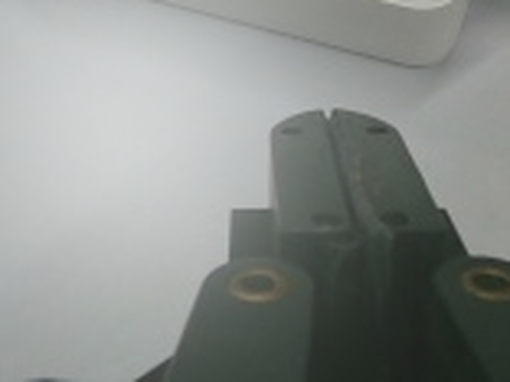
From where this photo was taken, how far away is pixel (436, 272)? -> around 7.5cm
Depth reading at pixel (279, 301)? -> around 7.2cm
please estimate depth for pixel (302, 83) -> around 21.2cm
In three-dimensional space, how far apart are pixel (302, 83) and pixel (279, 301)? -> around 14.7cm
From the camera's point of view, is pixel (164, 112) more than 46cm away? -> nope
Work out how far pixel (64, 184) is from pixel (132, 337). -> around 5.1cm
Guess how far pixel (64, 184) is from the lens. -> around 20.8cm
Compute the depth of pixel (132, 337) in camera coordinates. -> around 18.6cm
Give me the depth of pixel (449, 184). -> around 19.3cm
